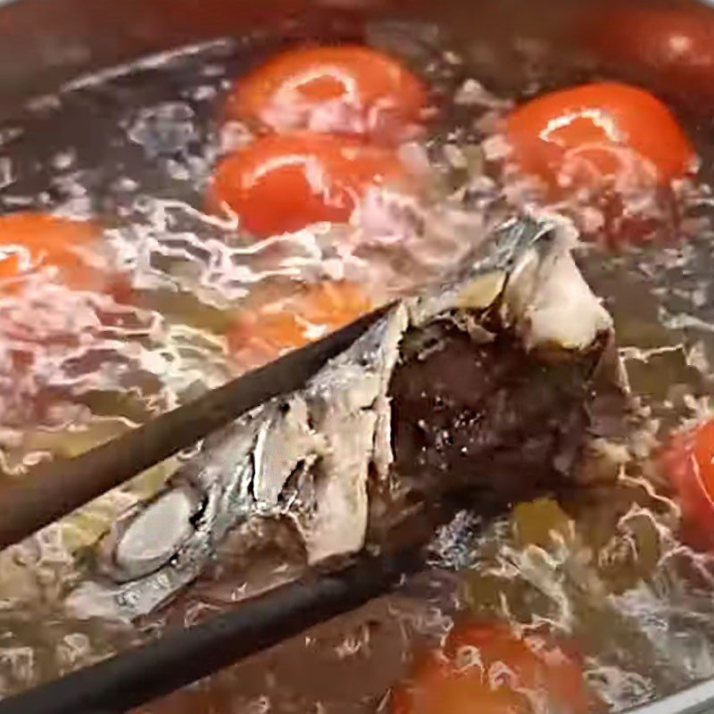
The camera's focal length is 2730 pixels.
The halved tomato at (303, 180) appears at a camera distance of 0.658 meters.
